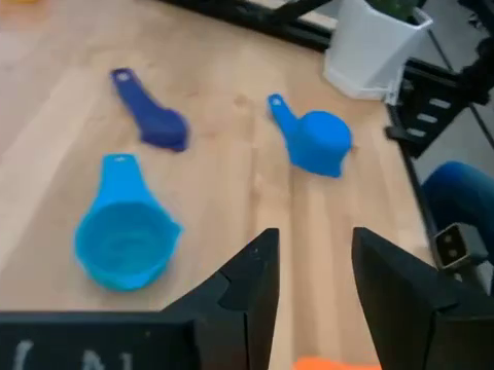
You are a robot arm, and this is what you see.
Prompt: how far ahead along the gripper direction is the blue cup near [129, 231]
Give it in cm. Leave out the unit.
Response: 16.2

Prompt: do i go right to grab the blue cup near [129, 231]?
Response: no

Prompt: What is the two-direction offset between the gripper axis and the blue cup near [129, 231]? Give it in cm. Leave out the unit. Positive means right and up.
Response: -14.5, -7.9

